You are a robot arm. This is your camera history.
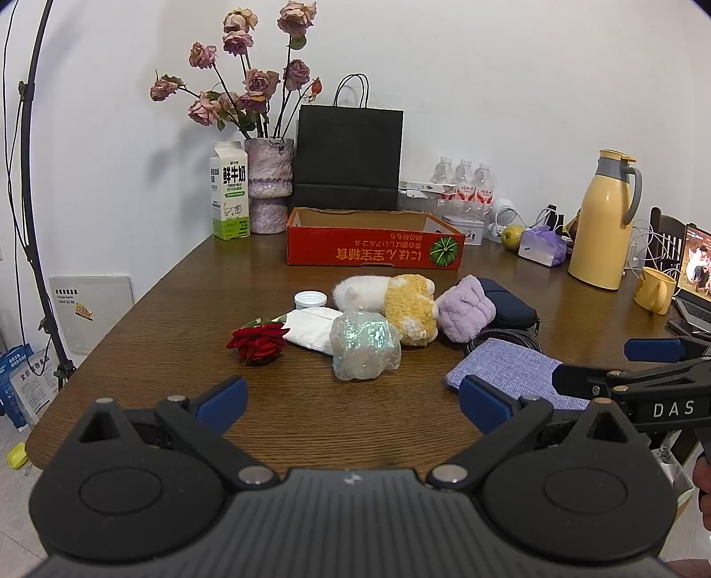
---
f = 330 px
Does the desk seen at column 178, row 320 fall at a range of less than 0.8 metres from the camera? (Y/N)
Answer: Y
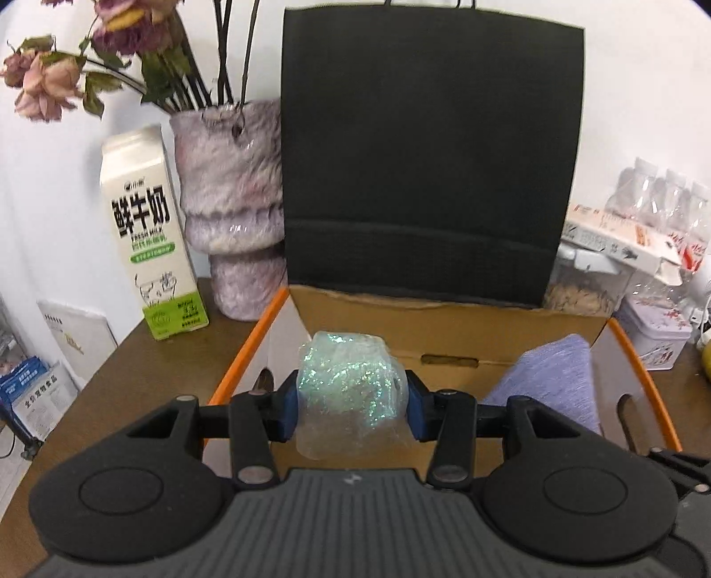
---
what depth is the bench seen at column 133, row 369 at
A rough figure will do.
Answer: 0.31 metres
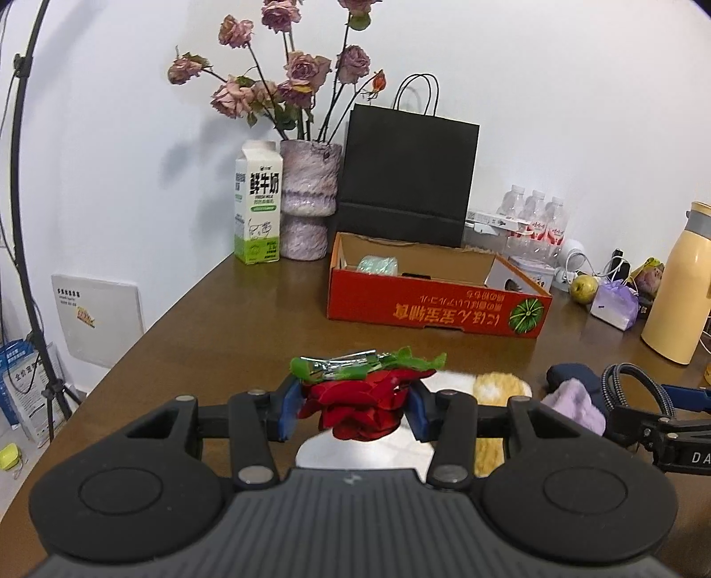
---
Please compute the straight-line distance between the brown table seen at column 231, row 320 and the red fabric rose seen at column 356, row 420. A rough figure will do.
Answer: 0.33 metres
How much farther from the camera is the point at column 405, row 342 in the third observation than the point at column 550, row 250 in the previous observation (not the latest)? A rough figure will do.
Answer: 0.15 metres
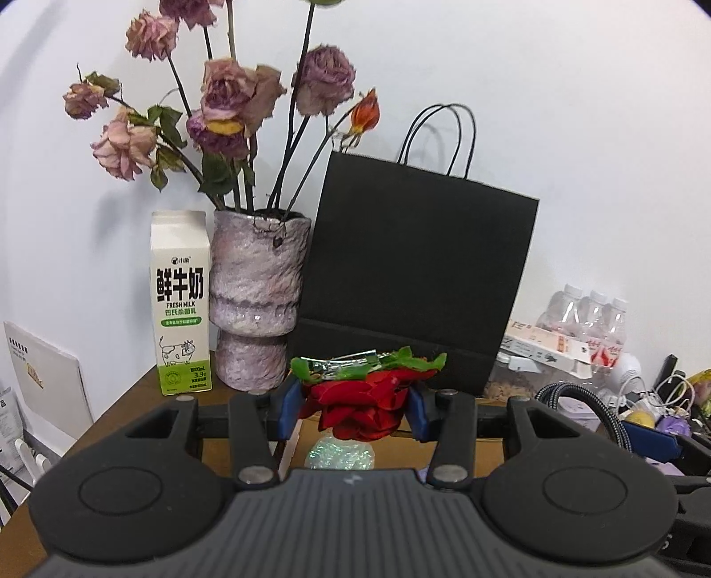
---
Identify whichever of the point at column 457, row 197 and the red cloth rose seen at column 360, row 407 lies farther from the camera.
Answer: the point at column 457, row 197
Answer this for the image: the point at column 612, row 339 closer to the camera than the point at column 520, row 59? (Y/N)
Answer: N
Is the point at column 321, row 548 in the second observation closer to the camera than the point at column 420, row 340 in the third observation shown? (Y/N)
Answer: Y
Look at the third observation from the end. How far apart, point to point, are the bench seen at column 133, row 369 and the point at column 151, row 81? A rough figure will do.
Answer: 0.30 metres
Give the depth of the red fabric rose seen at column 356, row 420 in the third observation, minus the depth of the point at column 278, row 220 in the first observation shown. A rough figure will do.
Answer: -0.68 metres
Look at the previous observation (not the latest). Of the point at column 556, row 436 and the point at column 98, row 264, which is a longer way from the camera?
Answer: the point at column 98, row 264
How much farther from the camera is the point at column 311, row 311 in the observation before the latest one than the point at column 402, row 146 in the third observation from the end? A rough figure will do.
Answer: 0.22 metres
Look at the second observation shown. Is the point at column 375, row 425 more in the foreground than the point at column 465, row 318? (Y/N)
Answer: Y
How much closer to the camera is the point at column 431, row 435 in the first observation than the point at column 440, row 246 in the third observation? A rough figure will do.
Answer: 0.40 metres
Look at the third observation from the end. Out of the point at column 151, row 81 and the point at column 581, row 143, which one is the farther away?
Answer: the point at column 581, row 143
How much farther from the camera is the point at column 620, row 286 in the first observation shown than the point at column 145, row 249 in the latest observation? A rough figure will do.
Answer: 0.12 metres
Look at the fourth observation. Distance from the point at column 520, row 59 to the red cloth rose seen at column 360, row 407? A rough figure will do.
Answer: 0.56 metres
